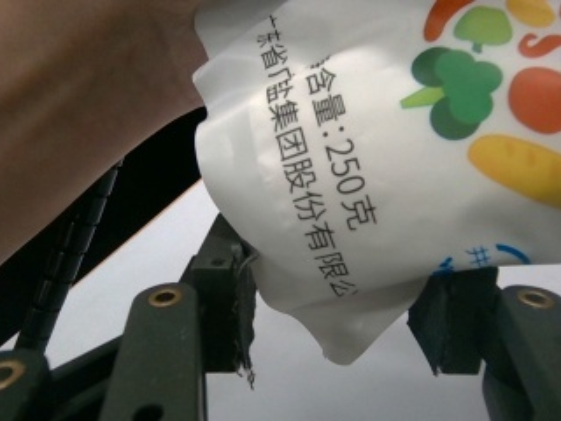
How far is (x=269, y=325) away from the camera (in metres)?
0.24

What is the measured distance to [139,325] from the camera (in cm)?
6.8

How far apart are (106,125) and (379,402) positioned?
0.17 metres

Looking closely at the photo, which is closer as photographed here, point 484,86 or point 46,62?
point 484,86

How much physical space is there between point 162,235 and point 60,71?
29.1cm

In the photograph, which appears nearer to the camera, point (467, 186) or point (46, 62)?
point (467, 186)

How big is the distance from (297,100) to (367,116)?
0.057ft

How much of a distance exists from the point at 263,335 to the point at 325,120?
0.18 m

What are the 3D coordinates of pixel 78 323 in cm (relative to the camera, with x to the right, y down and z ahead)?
(-17.6, 9.8, 33.4)

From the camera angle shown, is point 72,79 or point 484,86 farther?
point 72,79

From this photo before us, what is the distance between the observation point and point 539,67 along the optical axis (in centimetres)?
7.6

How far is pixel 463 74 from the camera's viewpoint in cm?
8.1

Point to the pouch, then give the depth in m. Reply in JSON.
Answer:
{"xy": [362, 176], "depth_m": 0.086}

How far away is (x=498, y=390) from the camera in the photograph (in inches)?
2.81

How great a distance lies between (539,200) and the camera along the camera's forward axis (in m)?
0.07

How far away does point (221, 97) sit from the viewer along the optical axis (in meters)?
0.09

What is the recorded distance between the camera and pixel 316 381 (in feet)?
0.64

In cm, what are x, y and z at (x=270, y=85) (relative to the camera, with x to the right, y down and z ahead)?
(-0.2, -3.1, 9.4)
